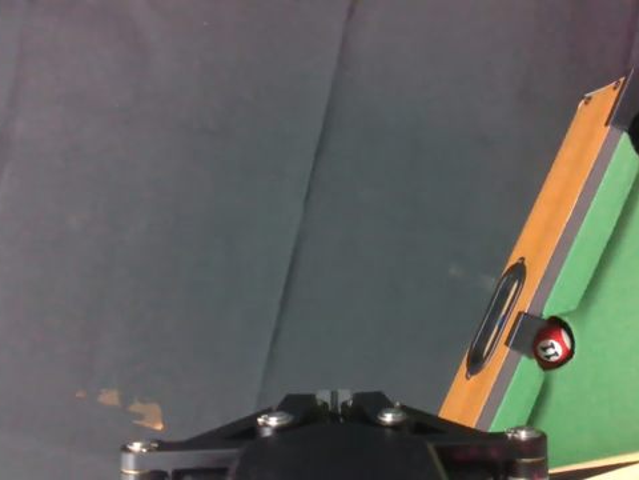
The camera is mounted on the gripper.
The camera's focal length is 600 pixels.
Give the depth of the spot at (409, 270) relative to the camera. 16.8 inches.
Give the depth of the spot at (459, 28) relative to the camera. 17.1 inches.
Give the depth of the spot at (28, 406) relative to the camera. 16.5 inches.
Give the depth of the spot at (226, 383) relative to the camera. 16.6 inches.
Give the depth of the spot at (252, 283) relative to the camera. 16.7 inches.
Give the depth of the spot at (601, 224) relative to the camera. 14.1 inches.
